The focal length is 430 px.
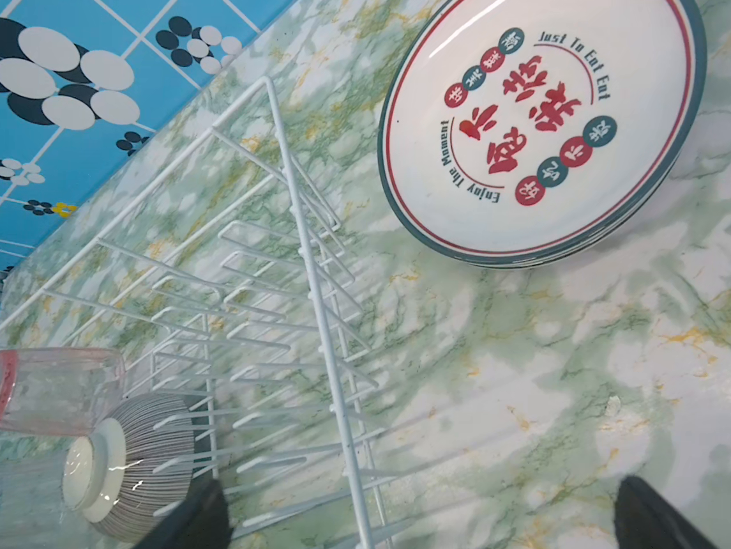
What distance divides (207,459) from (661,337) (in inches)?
14.68

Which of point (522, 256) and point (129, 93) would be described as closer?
point (522, 256)

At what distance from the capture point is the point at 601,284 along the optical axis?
0.763 ft

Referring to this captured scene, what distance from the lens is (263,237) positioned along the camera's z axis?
432 millimetres

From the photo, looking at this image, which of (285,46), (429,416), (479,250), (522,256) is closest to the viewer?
(522,256)

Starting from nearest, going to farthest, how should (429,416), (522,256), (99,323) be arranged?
1. (522,256)
2. (429,416)
3. (99,323)

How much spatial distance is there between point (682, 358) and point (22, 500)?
0.49 m

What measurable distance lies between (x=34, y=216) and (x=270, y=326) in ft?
2.03

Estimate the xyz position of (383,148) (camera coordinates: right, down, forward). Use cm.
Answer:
(1.6, -8.5, 30.6)

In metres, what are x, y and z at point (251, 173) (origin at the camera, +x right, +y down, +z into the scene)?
(-0.116, -0.101, 0.468)

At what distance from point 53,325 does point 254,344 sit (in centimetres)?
44.0

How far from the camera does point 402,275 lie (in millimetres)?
321

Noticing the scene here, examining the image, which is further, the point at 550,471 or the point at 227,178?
the point at 227,178

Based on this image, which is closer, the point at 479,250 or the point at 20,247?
the point at 479,250

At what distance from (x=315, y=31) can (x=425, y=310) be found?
323mm

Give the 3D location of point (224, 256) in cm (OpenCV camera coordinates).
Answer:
(-14.1, -1.8, 46.4)

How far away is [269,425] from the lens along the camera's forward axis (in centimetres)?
37.3

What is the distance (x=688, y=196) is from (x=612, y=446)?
134 millimetres

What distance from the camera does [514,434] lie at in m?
0.25

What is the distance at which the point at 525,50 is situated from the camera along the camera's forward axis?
0.891ft

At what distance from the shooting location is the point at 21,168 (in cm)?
69.5

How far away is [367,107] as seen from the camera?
0.38 meters

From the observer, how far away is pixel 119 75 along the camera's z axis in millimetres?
592
